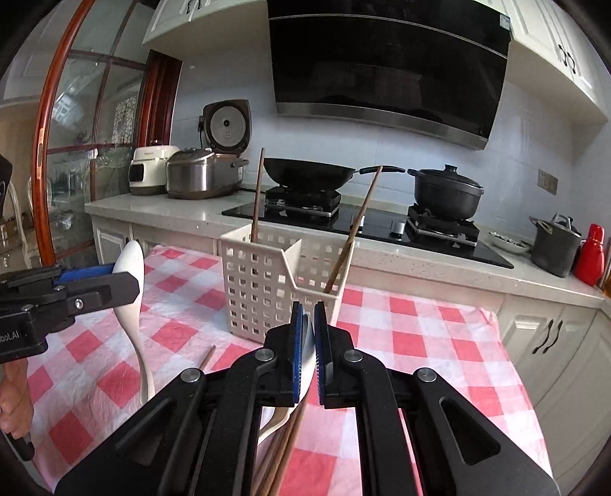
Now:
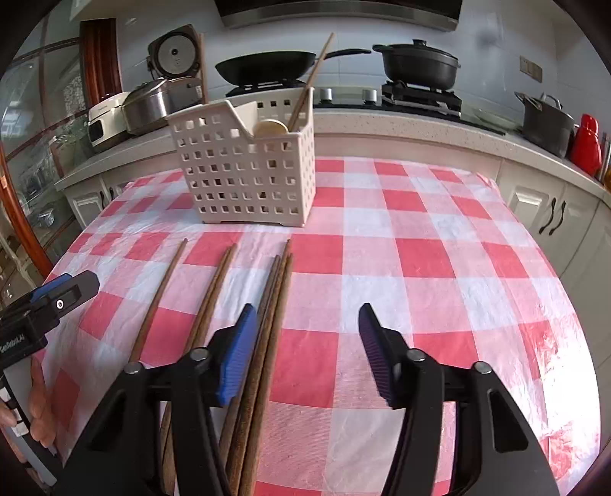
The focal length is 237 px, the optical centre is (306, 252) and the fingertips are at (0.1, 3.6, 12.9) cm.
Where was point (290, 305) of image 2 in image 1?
[302, 429]
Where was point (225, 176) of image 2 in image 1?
[264, 308]
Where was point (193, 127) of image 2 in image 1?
[244, 258]
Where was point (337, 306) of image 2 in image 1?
[339, 437]
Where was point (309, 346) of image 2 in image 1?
[313, 463]
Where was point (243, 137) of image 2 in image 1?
[288, 285]
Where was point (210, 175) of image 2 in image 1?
[249, 302]
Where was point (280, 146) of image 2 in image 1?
[317, 301]
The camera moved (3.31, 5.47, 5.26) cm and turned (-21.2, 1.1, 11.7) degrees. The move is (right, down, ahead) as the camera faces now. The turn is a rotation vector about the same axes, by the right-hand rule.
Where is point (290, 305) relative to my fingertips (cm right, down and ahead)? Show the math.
In image 1: (302, 429)
Lens distortion: too large to triangulate
Estimated depth ≈ 18.7 cm
Right of the camera = (x − centre x) × depth ÷ focal length = (290 − 306) × 18.7 ÷ 237 = -1.3 cm
Down from the camera = (y − centre y) × depth ÷ focal length = (305 − 252) × 18.7 ÷ 237 = 4.2 cm
Offset = (right, down, depth) − fingertips = (-1.3, 4.2, 18.7) − (0.1, 3.6, 12.9) = (-1.4, 0.6, 5.8) cm
Between the fingers? no
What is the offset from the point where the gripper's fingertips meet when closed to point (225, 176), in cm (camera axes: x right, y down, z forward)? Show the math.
In image 1: (264, 308)
Lens distortion: too large to triangulate
Estimated depth ≈ 23.3 cm
Right of the camera ≈ -8.7 cm
Down from the camera ≈ -8.1 cm
Offset = (right, down, depth) − fingertips = (-8.7, -8.1, 23.3) − (0.1, 3.6, 12.9) = (-8.8, -11.7, 10.4) cm
Between the fingers? no
